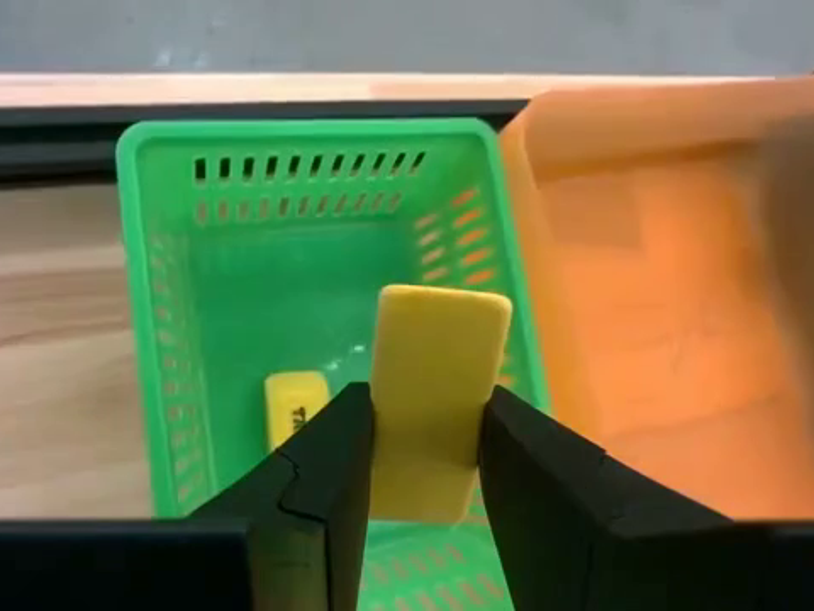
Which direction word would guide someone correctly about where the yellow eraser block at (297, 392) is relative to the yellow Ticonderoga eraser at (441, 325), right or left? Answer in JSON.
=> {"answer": "left"}
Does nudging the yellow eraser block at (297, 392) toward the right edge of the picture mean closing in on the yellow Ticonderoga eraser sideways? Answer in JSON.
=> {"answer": "yes"}
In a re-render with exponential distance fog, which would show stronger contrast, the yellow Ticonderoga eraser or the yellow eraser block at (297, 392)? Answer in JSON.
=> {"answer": "the yellow Ticonderoga eraser"}
